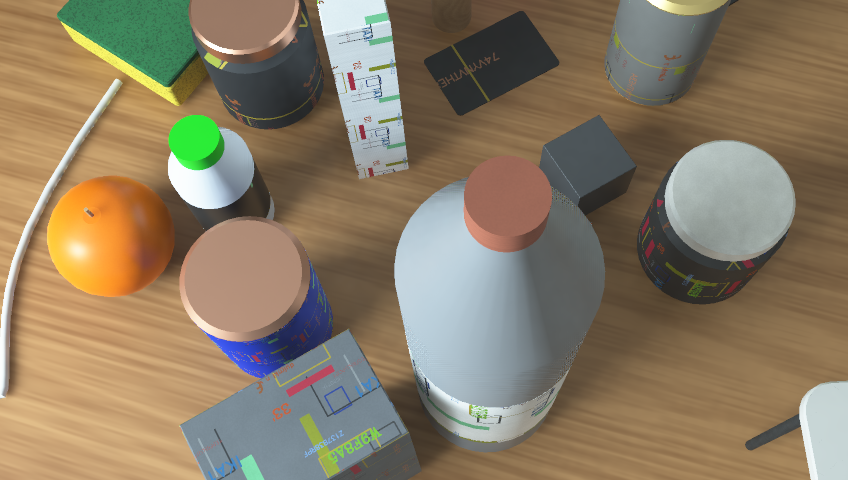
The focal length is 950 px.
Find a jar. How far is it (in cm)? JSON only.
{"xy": [259, 58], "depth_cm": 59.7}
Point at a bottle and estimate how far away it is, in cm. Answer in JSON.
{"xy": [496, 301], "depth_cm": 35.6}
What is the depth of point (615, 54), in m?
0.652
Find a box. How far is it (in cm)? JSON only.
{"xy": [306, 424], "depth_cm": 45.5}
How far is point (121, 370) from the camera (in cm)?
62.7
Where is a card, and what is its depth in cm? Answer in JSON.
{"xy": [491, 62], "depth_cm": 69.7}
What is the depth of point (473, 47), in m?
0.702
